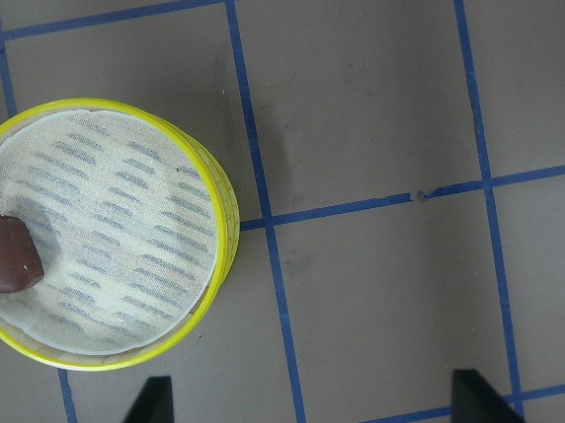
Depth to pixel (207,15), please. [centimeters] approximately 47.1 centimeters
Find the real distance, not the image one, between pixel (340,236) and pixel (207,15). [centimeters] approximately 26.8 centimeters
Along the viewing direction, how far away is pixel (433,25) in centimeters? approximately 47.8 centimeters
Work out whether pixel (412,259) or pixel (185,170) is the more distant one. pixel (412,259)
